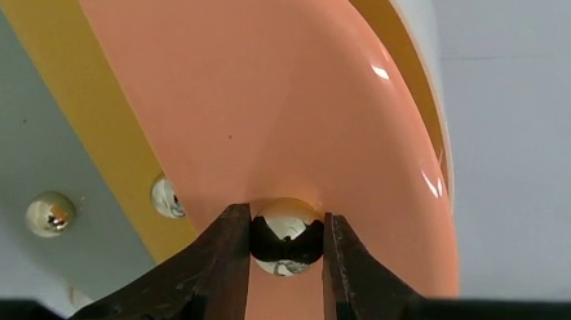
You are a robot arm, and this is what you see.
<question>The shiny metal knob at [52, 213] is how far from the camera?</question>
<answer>259 mm</answer>
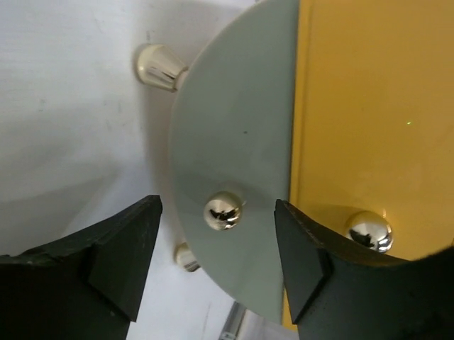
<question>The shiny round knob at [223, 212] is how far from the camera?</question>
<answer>159 mm</answer>
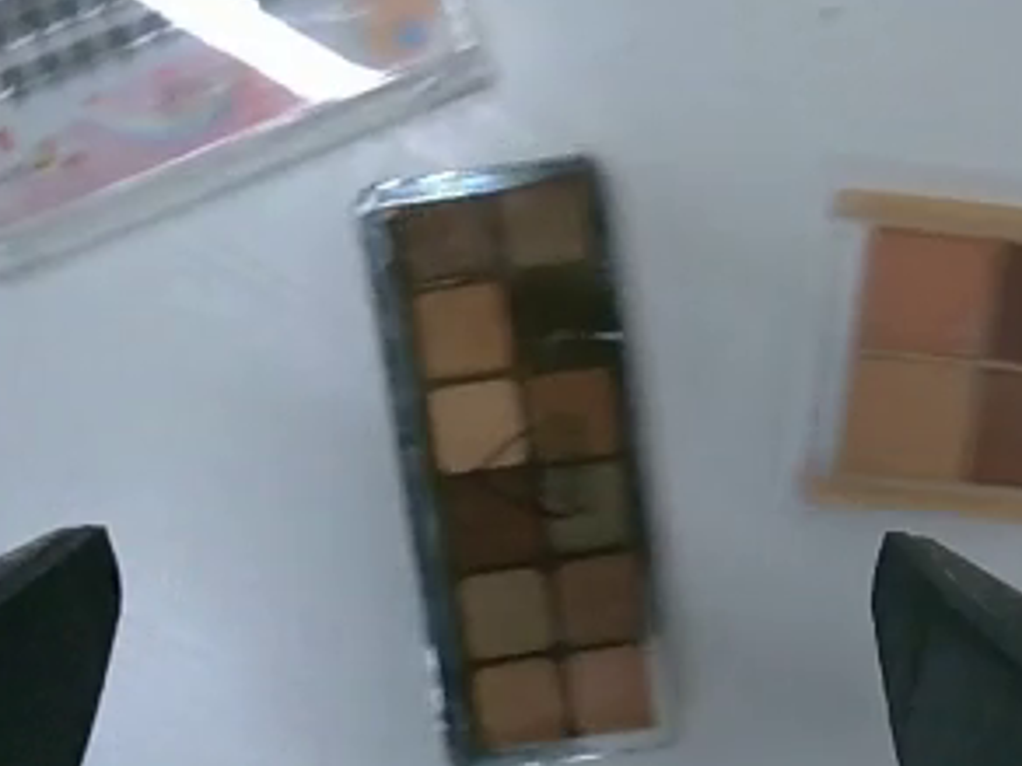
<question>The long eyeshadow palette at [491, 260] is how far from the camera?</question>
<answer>292 mm</answer>
